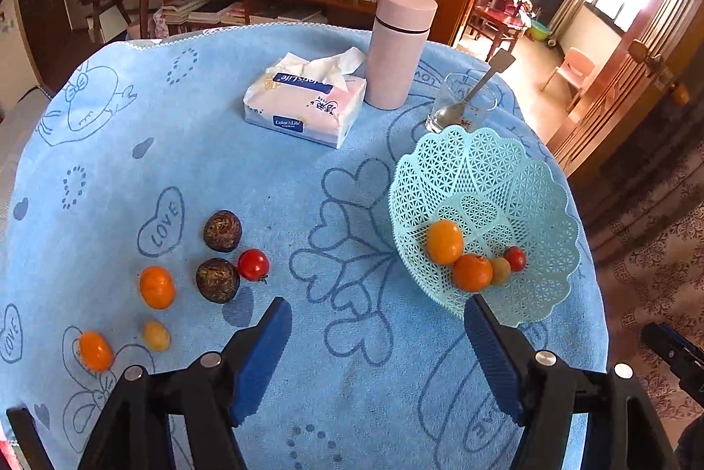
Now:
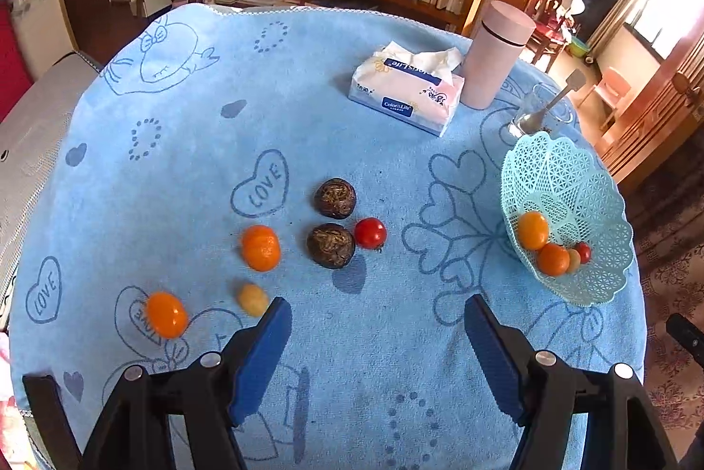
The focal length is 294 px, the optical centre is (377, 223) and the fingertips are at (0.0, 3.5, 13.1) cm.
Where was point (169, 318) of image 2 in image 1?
[98, 354]
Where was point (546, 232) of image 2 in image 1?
[460, 243]
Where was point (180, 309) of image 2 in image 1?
[105, 346]
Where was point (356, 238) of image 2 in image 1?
[239, 271]
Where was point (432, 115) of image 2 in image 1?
[323, 127]
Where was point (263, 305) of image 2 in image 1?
[164, 341]
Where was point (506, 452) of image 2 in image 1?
out of view
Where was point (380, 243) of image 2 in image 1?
[263, 274]
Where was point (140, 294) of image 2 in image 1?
[78, 333]
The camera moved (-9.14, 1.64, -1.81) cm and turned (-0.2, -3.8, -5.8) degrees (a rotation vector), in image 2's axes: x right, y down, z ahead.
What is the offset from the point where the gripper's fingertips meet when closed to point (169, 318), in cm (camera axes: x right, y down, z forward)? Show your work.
Same point in image 1: (98, 354)
Lens distortion: too large to triangulate
Estimated depth ≈ 18.8 cm
Right of the camera ≈ -17.3 cm
Down from the camera ≈ 7.9 cm
Offset = (right, down, depth) - fingertips = (-17.3, 7.9, 18.8) - (0.0, 3.5, 13.1) = (-17.3, 4.4, 5.7) cm
Between the fingers? no
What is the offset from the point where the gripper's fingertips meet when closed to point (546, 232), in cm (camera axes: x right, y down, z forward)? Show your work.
Same point in image 1: (460, 243)
Lens distortion: too large to triangulate
Estimated depth ≈ 28.0 cm
Right of the camera ≈ 18.3 cm
Down from the camera ≈ 1.0 cm
Offset = (right, down, depth) - fingertips = (18.3, 1.0, 28.0) - (0.0, 3.5, 13.1) = (18.3, -2.5, 14.9) cm
Between the fingers? no
